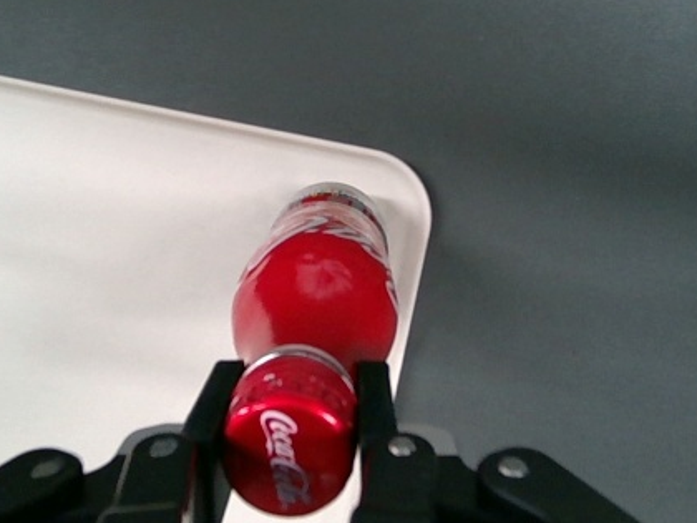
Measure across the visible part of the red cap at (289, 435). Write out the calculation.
Real size ≈ 3.3 cm
Opposite edges: (287, 515), (293, 346)
Size in pixels = √((293 - 287)² + (515 - 346)²) = 169 px
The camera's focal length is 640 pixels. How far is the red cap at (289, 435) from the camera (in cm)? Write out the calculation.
Depth = focal length · real size / size in pixels = 640 · 3.3 / 169 = 12.5 cm
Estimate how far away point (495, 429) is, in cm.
32.7
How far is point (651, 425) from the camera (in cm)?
32.3
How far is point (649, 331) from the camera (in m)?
0.323
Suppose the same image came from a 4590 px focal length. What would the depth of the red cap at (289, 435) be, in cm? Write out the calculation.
Depth = focal length · real size / size in pixels = 4590 · 3.3 / 169 = 89.6 cm
